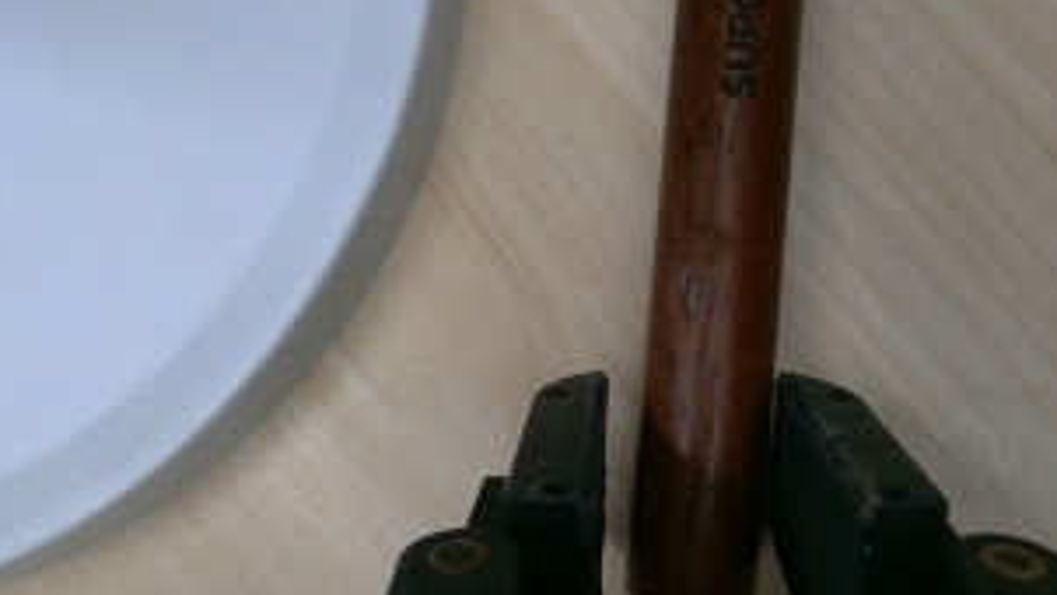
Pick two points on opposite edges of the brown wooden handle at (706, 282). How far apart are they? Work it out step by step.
True size ≈ 1.4 cm
Opposite edges: (656, 278), (778, 289)
Size in the image = √((778 - 656)² + (289 - 278)²) = 122 px
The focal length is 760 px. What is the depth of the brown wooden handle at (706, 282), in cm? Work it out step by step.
Distance = focal length × true size / size in the image = 760 × 1.4 / 122 = 8.7 cm
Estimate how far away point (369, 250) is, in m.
0.118
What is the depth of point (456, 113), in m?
0.124
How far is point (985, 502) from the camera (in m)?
0.113
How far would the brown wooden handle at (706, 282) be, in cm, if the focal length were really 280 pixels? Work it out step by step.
Distance = focal length × true size / size in the image = 280 × 1.4 / 122 = 3.2 cm
